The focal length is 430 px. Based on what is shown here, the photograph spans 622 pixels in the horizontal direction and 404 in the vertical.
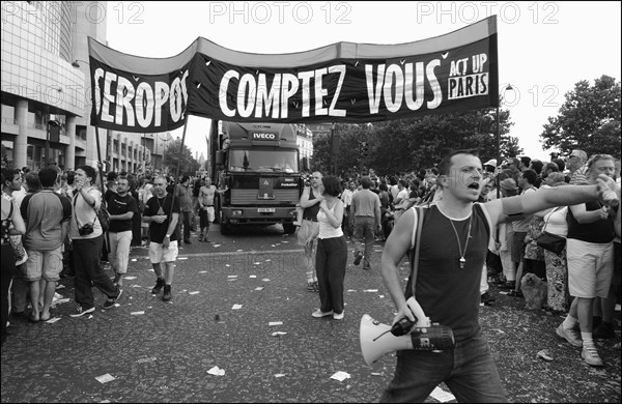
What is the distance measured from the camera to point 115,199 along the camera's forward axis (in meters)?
7.11

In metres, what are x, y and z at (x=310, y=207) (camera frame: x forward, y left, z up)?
(7.63, 0.01, -0.10)

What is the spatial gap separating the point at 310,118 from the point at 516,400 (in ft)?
12.3

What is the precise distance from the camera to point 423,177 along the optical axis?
1261 cm

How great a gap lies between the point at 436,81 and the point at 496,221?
286cm

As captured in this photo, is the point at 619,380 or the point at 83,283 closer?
the point at 619,380

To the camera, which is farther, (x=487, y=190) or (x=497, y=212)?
(x=487, y=190)

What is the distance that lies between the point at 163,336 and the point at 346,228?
1218 centimetres

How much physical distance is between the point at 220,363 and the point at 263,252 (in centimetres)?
680

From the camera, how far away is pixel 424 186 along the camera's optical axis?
10438 millimetres

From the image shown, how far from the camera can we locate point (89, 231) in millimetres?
5906

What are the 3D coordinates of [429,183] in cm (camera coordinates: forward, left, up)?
(922, -257, 39)

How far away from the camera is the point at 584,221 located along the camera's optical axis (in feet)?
13.9

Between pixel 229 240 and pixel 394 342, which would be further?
pixel 229 240

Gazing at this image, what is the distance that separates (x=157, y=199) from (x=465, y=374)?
561 centimetres

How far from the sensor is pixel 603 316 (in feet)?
16.9

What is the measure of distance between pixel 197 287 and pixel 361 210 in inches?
148

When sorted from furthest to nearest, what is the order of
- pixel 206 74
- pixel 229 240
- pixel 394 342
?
pixel 229 240
pixel 206 74
pixel 394 342

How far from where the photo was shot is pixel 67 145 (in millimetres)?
56469

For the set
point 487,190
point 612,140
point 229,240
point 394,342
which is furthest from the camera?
point 612,140

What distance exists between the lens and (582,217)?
13.8 feet

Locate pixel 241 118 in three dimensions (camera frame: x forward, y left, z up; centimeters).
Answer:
(541, 89, 106)

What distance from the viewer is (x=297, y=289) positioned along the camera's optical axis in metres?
7.23
